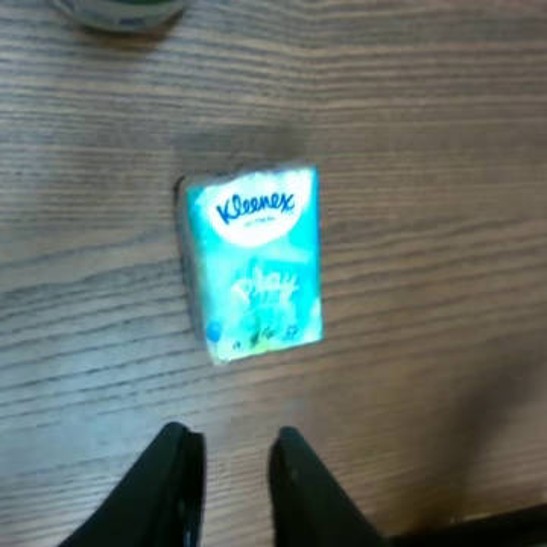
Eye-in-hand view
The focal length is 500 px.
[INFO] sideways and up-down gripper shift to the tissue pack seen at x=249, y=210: right by 7 mm and up by 14 mm
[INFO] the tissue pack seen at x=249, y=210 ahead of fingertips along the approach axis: 101 mm
